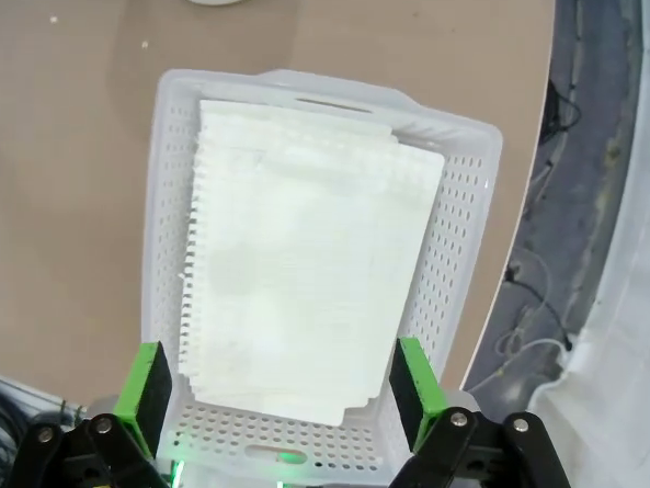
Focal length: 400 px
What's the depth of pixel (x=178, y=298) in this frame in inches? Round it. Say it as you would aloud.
Twelve inches
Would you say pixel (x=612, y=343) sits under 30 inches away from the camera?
Nope
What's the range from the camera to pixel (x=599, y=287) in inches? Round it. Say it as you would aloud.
Fifty-one inches
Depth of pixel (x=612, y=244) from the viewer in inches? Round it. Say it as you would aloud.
Forty-nine inches
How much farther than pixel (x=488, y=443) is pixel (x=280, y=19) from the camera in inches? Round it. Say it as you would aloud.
Seven inches
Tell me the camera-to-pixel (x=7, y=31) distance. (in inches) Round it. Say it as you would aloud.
Ten inches
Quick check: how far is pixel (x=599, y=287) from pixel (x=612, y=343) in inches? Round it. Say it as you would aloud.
Nine inches
